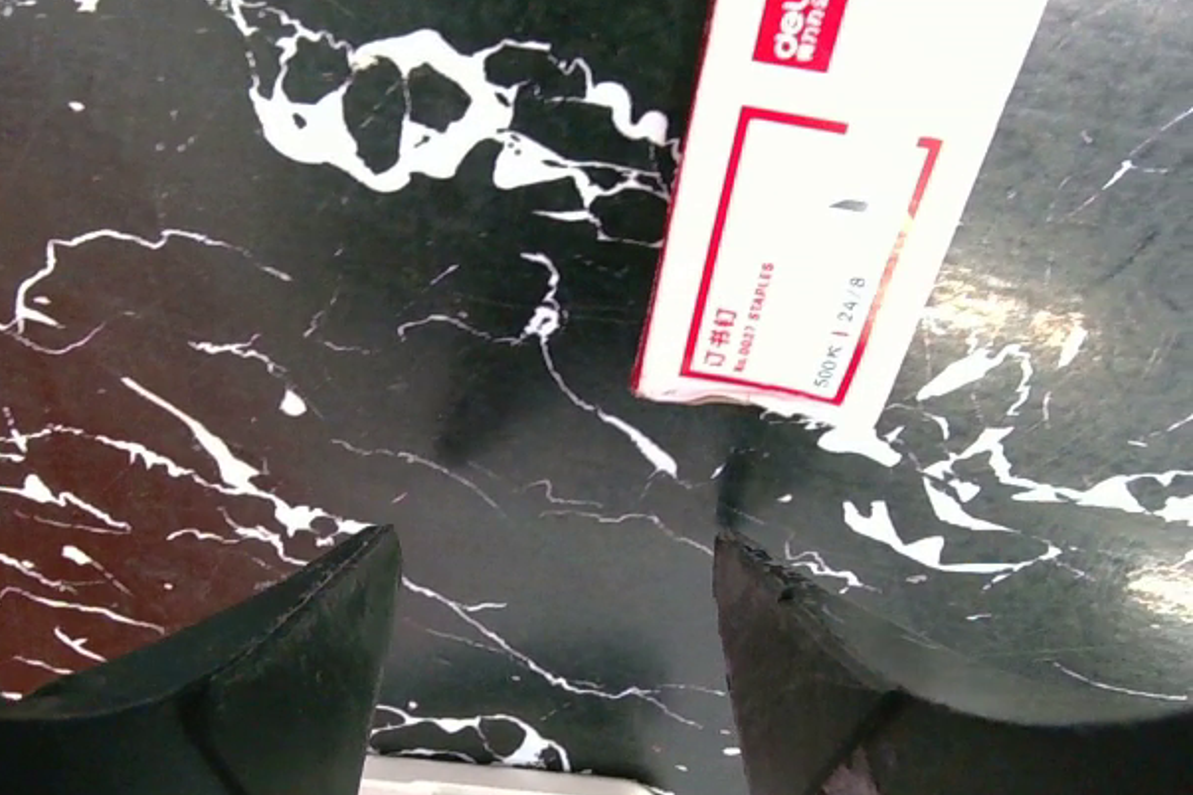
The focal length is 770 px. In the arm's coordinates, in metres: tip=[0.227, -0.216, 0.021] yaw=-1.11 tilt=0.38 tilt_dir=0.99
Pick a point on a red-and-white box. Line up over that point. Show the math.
Red-and-white box: pixel (857, 80)
Going straight down, the gripper lands at: (565, 507)
Error right in the picture ≈ 0.040 m
Error up in the picture ≈ 0.083 m
Picture right, in the arm's axes = (cos(yaw), sin(yaw)) = (cos(-1.11), sin(-1.11)) = (0.445, -0.896)
Picture up, in the arm's axes = (-sin(yaw), cos(yaw)) = (0.896, 0.445)
Move = error right * picture right + error up * picture up = 0.040 * (0.445, -0.896) + 0.083 * (0.896, 0.445) = (0.092, 0.001) m
Target = tip + move = (0.227, -0.216) + (0.092, 0.001) = (0.319, -0.215) m
Length of the move = sqrt(0.092^2 + 0.001^2) = 0.092 m
Lined up before moving (within 0.02 m)? 0.092 >= 0.02, so no
